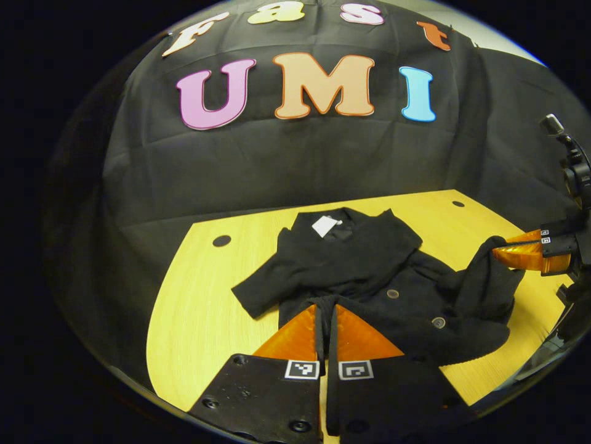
Ranking the surface at (180, 175) and the table near (200, 321) by depth, the farther comes out as the surface at (180, 175).
The distance between the lens and the surface at (462, 156) is 582 mm.
The black garment near (366, 271) and the table near (200, 321) are 282 mm apart.
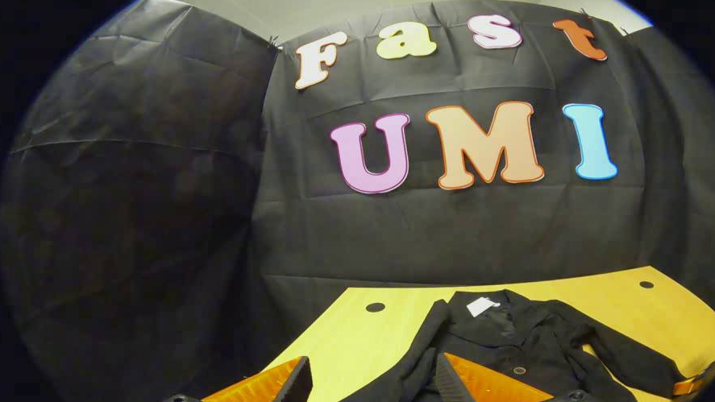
Ranking the yellow table near (352, 338) and the surface at (534, 75) by depth, the farther comes out as the surface at (534, 75).
The distance between the lens and the black jacket near (504, 331) is 361 mm.
The yellow table near (352, 338) and the black jacket near (504, 331) are 305 mm apart.
